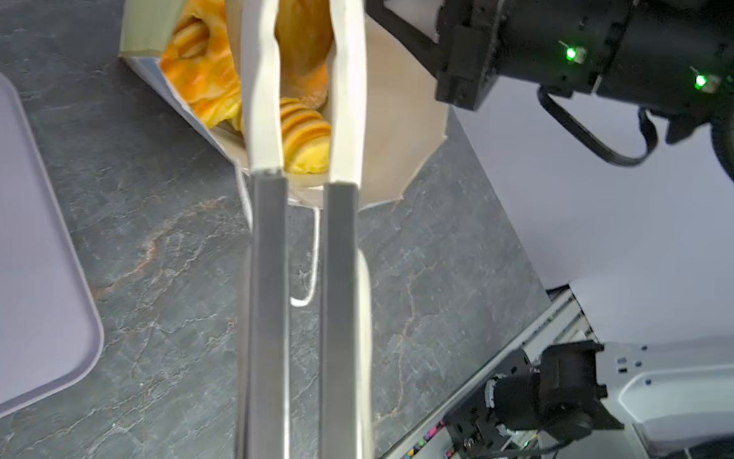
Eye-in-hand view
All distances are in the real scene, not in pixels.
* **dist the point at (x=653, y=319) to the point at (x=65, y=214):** 84.8 cm
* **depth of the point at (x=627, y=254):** 76.4 cm
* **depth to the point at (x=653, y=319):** 77.4 cm
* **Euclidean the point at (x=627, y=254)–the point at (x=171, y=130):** 71.2 cm
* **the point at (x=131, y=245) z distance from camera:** 35.5 cm
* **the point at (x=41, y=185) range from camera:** 31.7 cm
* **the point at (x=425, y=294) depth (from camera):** 58.3 cm
